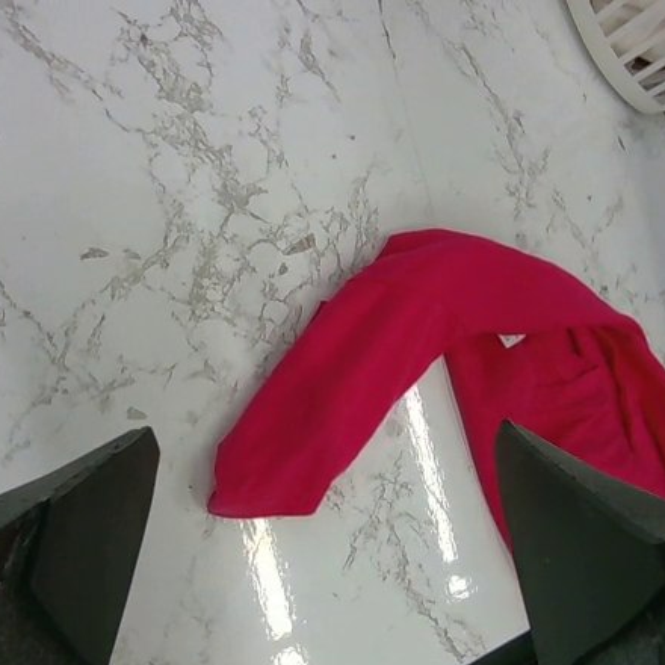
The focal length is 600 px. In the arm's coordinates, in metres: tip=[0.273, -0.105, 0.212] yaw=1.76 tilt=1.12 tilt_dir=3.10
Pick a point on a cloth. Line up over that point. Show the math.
Cloth: pixel (584, 384)
Spot straight below the gripper: (173, 461)
Error right in the image ≈ 0.306 m
Error up in the image ≈ 0.060 m
Image right, in the arm's axes = (cos(yaw), sin(yaw)) = (cos(1.76), sin(1.76)) = (-0.188, 0.982)
Image up, in the arm's axes = (-sin(yaw), cos(yaw)) = (-0.982, -0.188)
Move = error right × image right + error up × image up = 0.306 × (-0.188, 0.982) + 0.060 × (-0.982, -0.188) = (-0.116, 0.289) m
Target = tip + move = (0.273, -0.105) + (-0.116, 0.289) = (0.157, 0.184) m
Length of the move = √((-0.116)² + 0.289²) = 0.311 m
Already lined up (within 0.02 m)? 0.311 ≥ 0.02, so no
